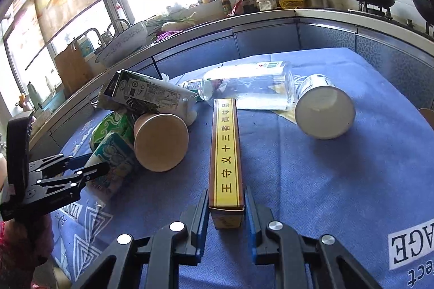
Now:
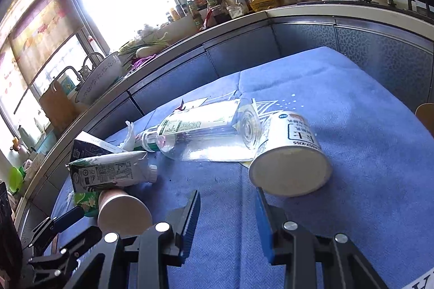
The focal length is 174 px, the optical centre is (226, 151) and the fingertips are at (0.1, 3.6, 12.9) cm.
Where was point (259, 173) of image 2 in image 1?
[302, 110]
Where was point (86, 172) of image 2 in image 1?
[136, 84]
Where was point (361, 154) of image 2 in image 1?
[373, 118]
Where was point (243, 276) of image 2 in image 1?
[284, 198]
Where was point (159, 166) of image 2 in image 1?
[197, 111]
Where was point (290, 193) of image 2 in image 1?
[320, 135]
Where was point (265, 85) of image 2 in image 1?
[294, 65]
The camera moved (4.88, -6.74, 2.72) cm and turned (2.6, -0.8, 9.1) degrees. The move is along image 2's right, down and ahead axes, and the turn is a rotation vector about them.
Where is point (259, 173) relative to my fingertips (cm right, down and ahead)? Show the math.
In image 1: (302, 110)
Lens distortion: too large to triangulate
Estimated depth ≈ 13.8 cm
Right of the camera = (x - centre x) × depth / focal length = (259 - 226) × 13.8 / 174 = 2.6 cm
Down from the camera = (y - centre y) × depth / focal length = (173 - 151) × 13.8 / 174 = 1.7 cm
Offset = (right, down, depth) - fingertips = (2.6, 1.7, 13.8) - (0.1, 3.6, 12.9) = (2.5, -1.9, 0.9) cm
Between the fingers? maybe
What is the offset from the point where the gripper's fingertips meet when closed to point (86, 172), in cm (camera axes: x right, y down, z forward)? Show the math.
In image 1: (136, 84)
Lens distortion: too large to triangulate
Estimated depth ≈ 17.5 cm
Right of the camera ≈ -18.6 cm
Down from the camera ≈ 2.8 cm
Offset = (right, down, depth) - fingertips = (-18.6, 2.8, 17.5) - (0.1, 3.6, 12.9) = (-18.7, -0.8, 4.6) cm
Between the fingers? no
